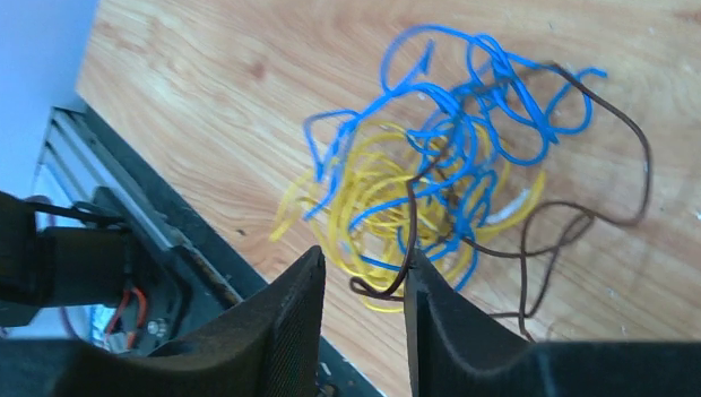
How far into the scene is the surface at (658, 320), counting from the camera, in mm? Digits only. 159
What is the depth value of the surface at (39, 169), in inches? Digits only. 25.2
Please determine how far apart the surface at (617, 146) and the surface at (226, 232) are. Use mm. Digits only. 255
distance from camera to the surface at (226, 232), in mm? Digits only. 344
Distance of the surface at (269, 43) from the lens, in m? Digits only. 0.332
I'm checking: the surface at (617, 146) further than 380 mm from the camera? no
